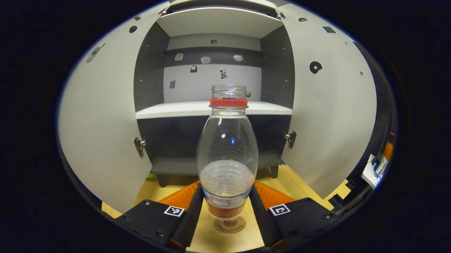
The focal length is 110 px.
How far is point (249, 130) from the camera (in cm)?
9.0
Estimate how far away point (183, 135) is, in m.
0.521
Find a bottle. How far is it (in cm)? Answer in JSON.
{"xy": [227, 149], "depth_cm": 8.3}
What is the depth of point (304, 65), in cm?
19.7
